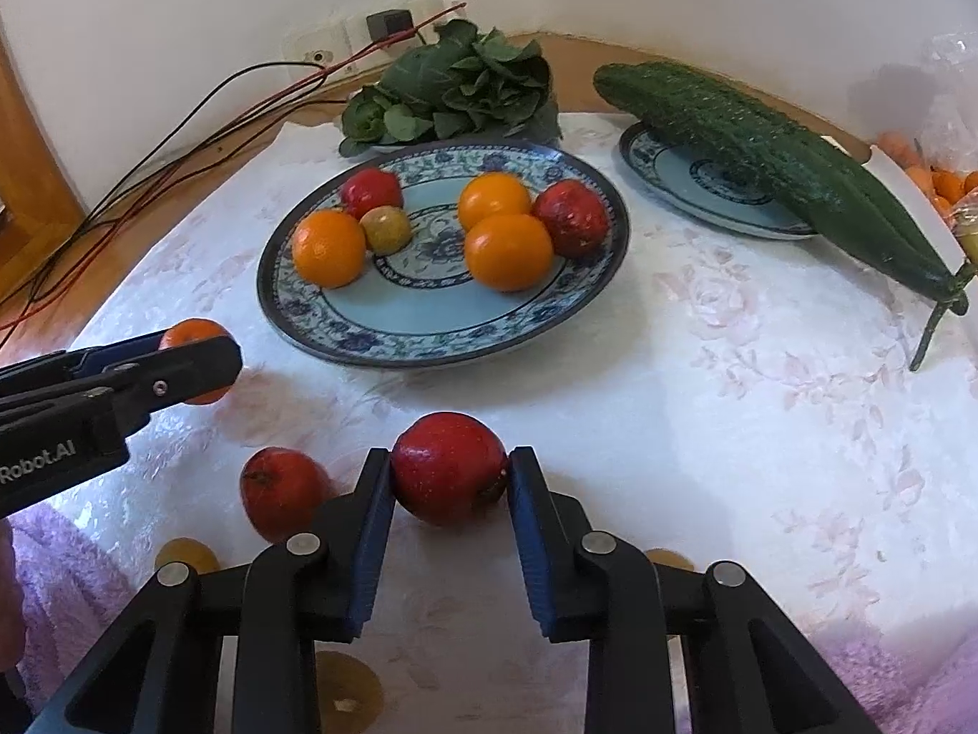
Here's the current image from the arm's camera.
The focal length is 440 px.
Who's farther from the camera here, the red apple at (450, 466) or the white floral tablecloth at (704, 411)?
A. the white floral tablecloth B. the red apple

A.

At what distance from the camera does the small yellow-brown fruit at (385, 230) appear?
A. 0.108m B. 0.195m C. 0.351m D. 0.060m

B.

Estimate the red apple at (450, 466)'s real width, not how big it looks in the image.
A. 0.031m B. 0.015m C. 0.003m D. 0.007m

A.

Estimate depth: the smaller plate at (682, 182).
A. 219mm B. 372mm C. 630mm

A.

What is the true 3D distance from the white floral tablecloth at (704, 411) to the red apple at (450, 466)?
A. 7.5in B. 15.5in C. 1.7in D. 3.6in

D.

